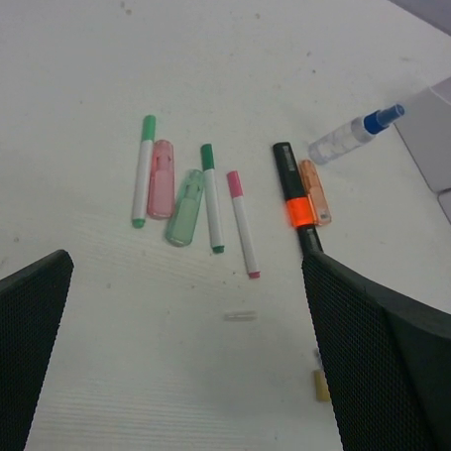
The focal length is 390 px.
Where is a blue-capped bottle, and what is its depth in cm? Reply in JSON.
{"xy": [361, 131], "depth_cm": 42.7}
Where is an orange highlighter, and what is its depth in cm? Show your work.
Pixel: (312, 185)
Edge pixels: (305, 159), (324, 224)
Size in the image = √((324 - 305)² + (224 - 159)²) = 68 px
Real size ≈ 8.4 cm
Depth = focal length × real size / size in the image = 390 × 8.4 / 68 = 48.2 cm
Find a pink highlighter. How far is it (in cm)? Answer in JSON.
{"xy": [161, 205], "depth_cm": 39.4}
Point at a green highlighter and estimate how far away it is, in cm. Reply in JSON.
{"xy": [180, 230], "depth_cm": 39.7}
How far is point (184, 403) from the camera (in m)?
0.371
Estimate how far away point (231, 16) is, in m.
0.504
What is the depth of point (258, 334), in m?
0.417
